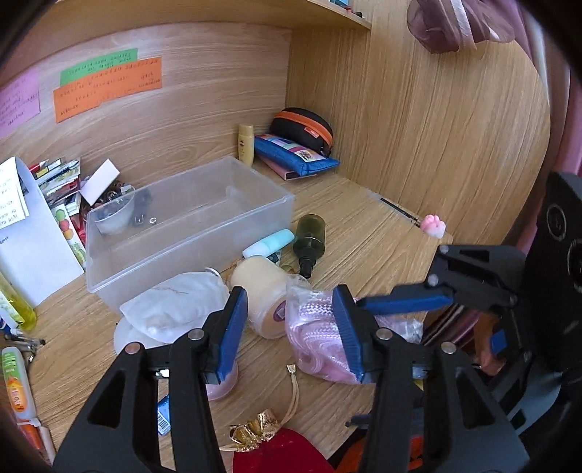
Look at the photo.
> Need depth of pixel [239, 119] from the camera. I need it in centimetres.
Pixel [239, 119] sits about 46.0 cm away.
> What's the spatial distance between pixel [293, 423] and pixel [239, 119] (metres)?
0.549 m
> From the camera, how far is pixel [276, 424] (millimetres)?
129 mm or so.
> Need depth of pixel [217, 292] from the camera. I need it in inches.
7.1 in.
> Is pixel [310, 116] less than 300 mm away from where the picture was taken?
no
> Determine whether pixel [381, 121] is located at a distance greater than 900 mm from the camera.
no
